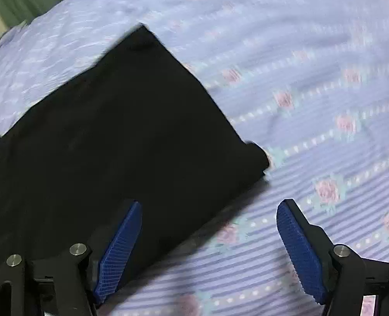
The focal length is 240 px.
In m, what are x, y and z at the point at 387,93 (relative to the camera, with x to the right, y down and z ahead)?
(0.203, -0.064, 0.185)

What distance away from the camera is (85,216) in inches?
7.86

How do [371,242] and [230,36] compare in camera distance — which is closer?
[371,242]

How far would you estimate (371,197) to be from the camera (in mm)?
151

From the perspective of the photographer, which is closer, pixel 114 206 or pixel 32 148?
pixel 114 206

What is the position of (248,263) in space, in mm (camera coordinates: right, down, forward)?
(38, 77, 158)

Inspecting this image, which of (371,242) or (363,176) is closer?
(371,242)

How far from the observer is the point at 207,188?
7.08 inches

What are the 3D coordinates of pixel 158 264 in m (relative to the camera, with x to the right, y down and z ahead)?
(-0.029, 0.084, 0.174)

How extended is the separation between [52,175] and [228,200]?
195 millimetres

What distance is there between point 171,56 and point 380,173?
0.257m

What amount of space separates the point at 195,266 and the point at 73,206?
0.129 metres

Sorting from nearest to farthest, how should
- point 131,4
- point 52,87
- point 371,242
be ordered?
point 371,242, point 52,87, point 131,4

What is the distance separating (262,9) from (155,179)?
0.286 meters

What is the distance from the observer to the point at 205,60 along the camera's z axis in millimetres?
264

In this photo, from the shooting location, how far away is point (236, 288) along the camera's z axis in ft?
0.497

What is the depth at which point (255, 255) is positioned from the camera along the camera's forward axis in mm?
159

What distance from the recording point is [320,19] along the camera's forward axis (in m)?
0.257

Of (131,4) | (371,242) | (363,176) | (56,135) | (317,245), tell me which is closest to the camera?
(317,245)

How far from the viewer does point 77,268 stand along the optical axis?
0.066 m

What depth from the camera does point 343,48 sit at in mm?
223

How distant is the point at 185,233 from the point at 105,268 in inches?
4.05
